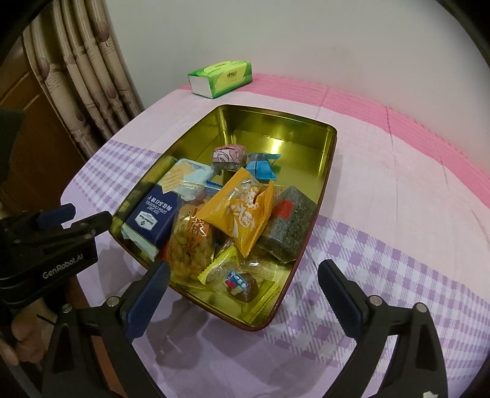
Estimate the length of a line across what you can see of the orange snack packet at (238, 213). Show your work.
True size: about 4.7 cm
Endpoints: (223, 231), (262, 185)
Apparent size = sqrt((262 - 223)^2 + (231 - 185)^2) = 60 px
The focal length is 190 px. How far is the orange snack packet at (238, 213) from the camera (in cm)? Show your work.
Distance = focal length * true size / apparent size = 190 * 4.7 / 60 = 14.9 cm
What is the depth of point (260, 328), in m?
0.096
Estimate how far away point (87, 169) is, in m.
0.277
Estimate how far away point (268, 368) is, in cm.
10.6
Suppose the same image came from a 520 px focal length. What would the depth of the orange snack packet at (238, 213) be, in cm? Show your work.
Distance = focal length * true size / apparent size = 520 * 4.7 / 60 = 40.7 cm
